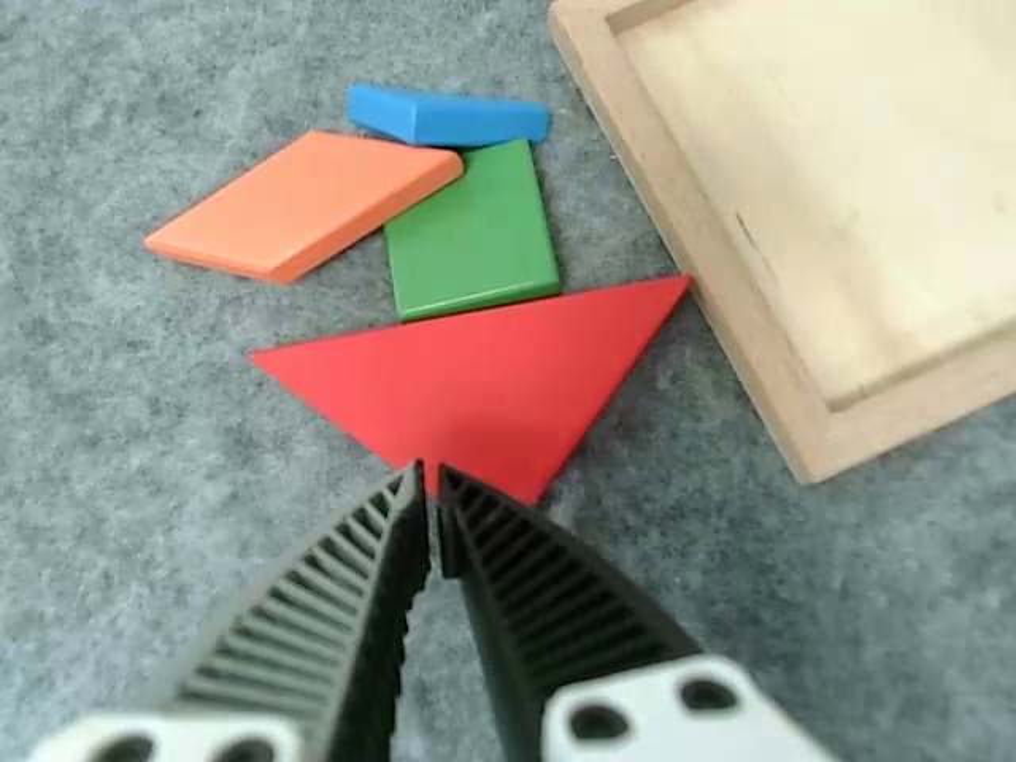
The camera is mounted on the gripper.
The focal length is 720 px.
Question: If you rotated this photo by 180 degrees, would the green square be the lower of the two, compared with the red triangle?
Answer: yes

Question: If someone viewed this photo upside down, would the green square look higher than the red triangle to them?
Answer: no

